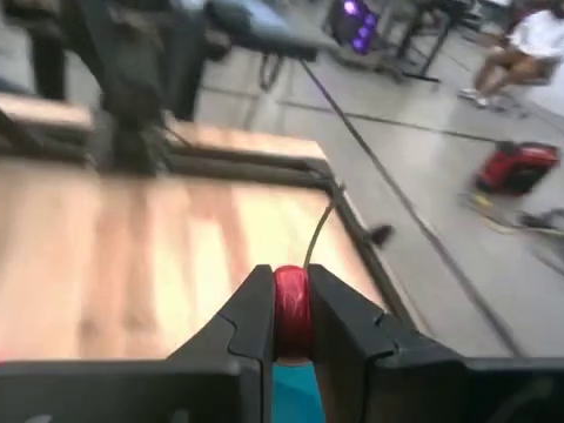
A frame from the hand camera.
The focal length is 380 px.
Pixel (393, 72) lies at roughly 4.95 m from the camera.
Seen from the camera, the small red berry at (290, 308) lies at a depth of 0.09 m.
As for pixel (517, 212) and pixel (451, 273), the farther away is pixel (517, 212).
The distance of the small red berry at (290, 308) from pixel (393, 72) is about 5.36 m.
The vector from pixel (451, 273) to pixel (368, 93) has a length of 2.56 m.
